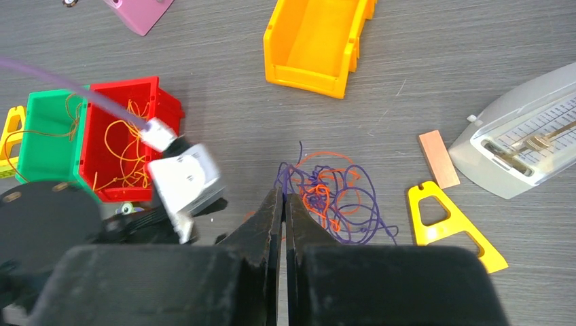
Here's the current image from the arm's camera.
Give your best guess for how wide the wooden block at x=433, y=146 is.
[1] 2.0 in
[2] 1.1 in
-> [2]
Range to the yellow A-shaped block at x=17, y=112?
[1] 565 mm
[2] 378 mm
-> [1]
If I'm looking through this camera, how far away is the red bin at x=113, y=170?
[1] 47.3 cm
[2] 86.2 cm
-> [1]
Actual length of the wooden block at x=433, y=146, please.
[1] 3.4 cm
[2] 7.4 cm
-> [2]
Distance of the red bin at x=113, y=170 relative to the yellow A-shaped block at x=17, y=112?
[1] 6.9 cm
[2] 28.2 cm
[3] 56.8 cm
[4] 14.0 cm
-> [2]
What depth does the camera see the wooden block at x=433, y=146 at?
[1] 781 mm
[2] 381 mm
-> [2]
